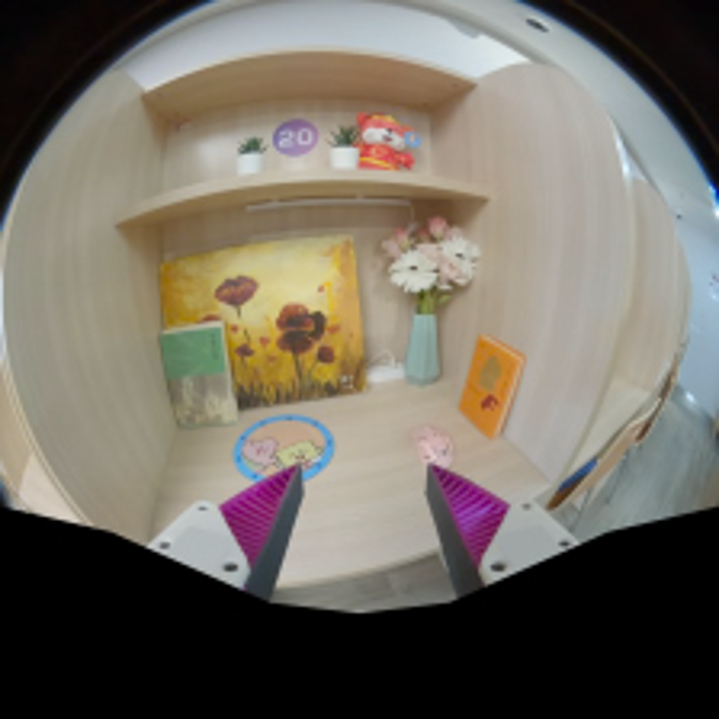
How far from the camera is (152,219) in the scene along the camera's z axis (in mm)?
409

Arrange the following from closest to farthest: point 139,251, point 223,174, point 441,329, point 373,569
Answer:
point 373,569 → point 139,251 → point 223,174 → point 441,329

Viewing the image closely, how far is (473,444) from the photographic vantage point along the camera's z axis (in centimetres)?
54.0

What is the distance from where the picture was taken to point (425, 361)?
70.5 centimetres

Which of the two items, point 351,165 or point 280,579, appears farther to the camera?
point 351,165

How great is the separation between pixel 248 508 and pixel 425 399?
2.095 feet

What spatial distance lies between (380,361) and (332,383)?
0.635 ft

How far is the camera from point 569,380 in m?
0.37

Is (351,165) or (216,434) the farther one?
(216,434)

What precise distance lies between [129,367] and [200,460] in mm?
244

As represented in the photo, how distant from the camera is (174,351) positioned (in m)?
0.55

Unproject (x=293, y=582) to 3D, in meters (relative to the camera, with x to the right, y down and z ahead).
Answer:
(-0.093, 0.314, 0.289)

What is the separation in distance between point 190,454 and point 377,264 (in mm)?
661

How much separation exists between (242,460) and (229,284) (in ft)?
1.30

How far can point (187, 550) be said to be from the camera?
0.06 m

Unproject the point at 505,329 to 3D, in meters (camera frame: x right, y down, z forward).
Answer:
(0.299, -0.061, 0.522)

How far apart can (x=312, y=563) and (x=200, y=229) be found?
2.419 ft

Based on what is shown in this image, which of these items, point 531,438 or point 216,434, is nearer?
point 531,438

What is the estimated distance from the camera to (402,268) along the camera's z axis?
61.5 centimetres

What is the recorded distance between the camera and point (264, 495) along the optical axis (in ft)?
0.37

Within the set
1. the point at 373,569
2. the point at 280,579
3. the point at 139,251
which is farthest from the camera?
the point at 139,251

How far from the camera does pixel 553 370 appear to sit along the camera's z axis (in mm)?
405

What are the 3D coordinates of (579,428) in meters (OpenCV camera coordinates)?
(0.366, 0.117, 0.348)
